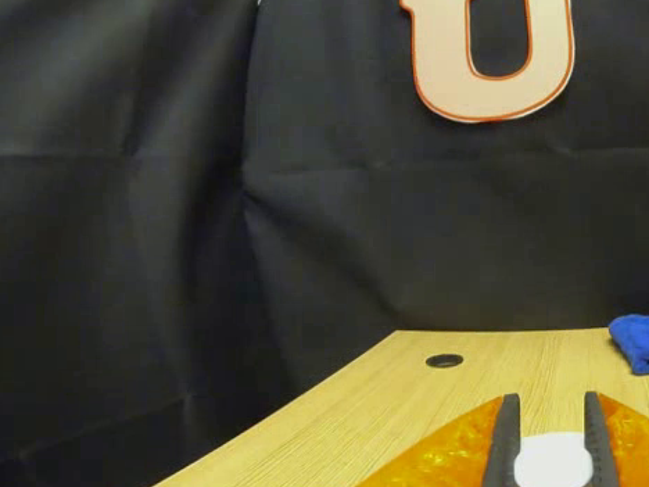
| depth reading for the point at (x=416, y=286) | 770 mm |
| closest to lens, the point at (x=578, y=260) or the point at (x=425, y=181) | the point at (x=578, y=260) |
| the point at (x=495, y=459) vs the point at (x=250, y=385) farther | the point at (x=250, y=385) |
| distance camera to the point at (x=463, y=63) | 650 mm |
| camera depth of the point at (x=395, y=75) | 719 mm |
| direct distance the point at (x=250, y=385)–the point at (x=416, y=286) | 376 mm |
